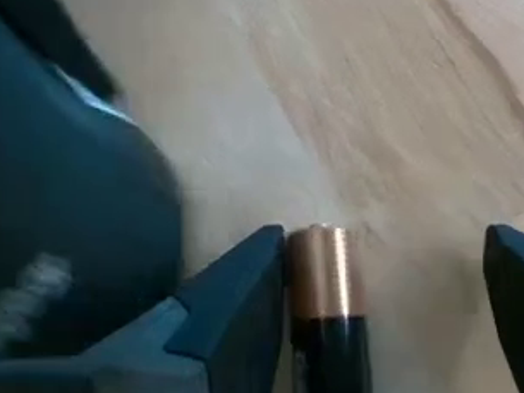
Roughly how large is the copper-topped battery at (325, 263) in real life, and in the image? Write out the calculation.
True size ≈ 1.7 cm
Opposite edges: (323, 225), (328, 315)
Size in the image = √((328 - 323)² + (315 - 225)²) = 90 px
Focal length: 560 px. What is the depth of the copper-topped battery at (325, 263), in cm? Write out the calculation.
Distance = focal length · true size / size in the image = 560 · 1.7 / 90 = 10.6 cm
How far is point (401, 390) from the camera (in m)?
0.104
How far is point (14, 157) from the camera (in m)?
0.085
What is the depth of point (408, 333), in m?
0.108
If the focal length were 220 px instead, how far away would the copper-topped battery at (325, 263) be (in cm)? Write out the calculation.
Distance = focal length · true size / size in the image = 220 · 1.7 / 90 = 4.2 cm
